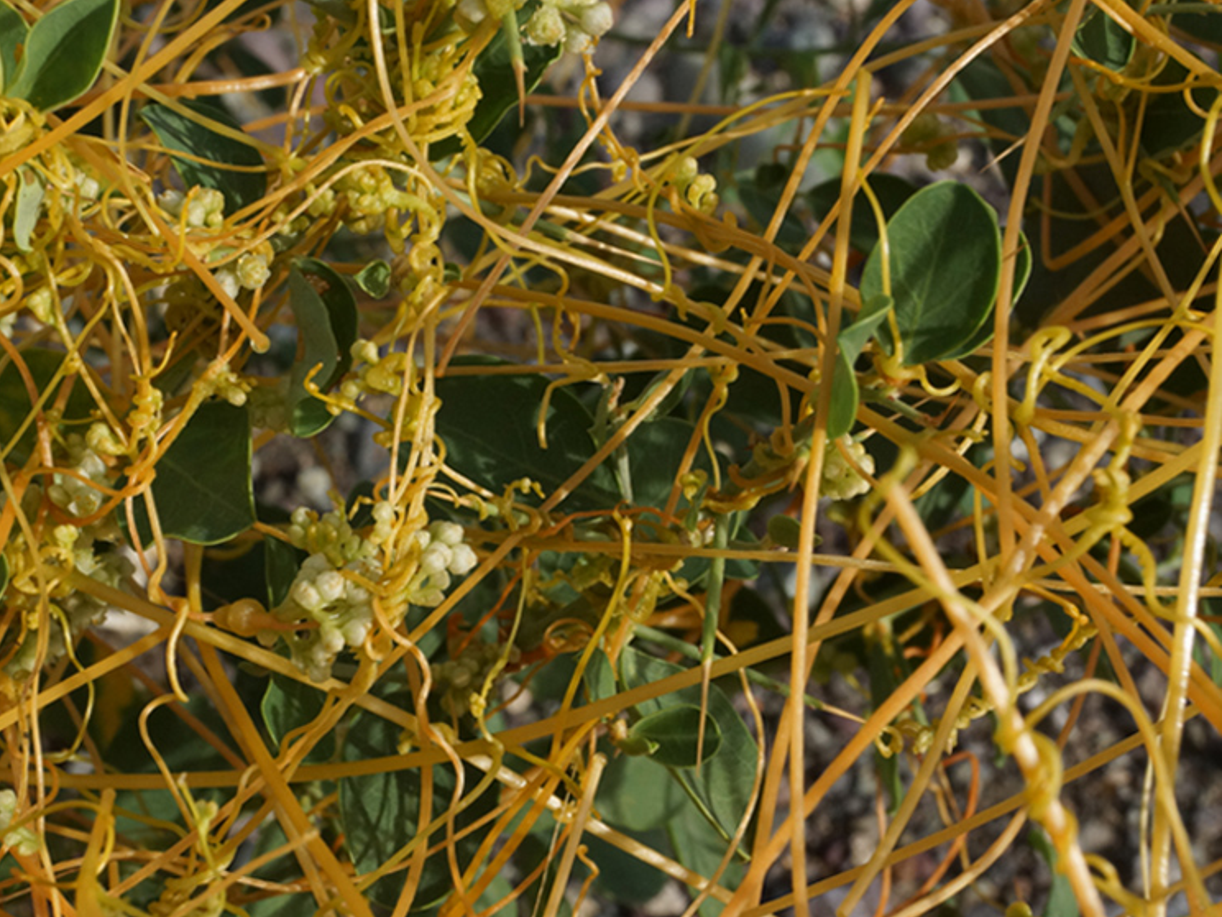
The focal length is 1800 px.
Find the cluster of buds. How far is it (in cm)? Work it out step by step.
Position in the image: (352, 582)
Edges: (237, 631), (460, 533)
Span in the image = √((460 − 237)² + (631 − 533)²) = 244 px
Physical span ≈ 2.5 cm
Distance = focal length × physical span ÷ span in the image = 1800 × 2.5 ÷ 244 = 18.4 cm
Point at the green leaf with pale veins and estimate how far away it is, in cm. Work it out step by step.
Position in the image: (938, 270)
Edges: (920, 364), (953, 183)
Span in the image = √((953 − 920)² + (364 − 183)²) = 184 px
Physical span ≈ 1.7 cm
Distance = focal length × physical span ÷ span in the image = 1800 × 1.7 ÷ 184 = 16.6 cm
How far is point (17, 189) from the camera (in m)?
0.181
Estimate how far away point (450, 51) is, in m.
0.188
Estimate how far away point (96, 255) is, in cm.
19.0
